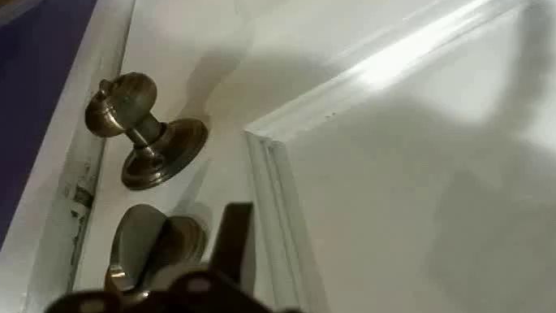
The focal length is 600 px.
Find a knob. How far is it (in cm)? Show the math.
Pixel: (166, 143)
Opposite edges: (115, 78), (176, 173)
Size in the image = sqrt((176 - 115)^2 + (173 - 78)^2) = 113 px
True size: about 7.2 cm
Distance = focal length * true size / size in the image = 600 * 7.2 / 113 = 38.2 cm
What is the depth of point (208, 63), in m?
0.508
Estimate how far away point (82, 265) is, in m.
0.361
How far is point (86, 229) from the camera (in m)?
0.397
